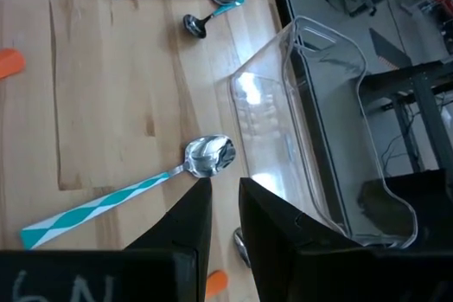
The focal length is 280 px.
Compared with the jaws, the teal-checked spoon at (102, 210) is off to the left.
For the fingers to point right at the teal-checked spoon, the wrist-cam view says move down.
